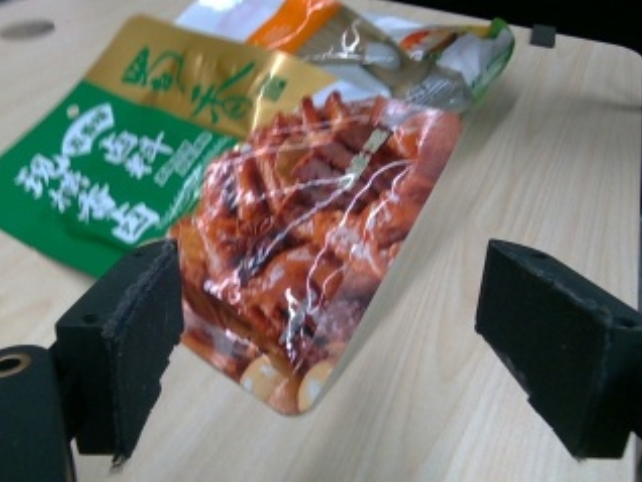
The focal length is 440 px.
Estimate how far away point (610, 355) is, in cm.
6.7
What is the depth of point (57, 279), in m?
0.210
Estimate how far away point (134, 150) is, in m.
0.243
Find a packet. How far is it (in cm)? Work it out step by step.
Pixel: (315, 194)
Edge pixels: (207, 175), (384, 272)
Span in pixels = √((384 − 207)² + (272 − 175)²) = 202 px
True span ≈ 10.0 cm
Depth = focal length × true span / span in pixels = 440 × 10.0 / 202 = 21.8 cm
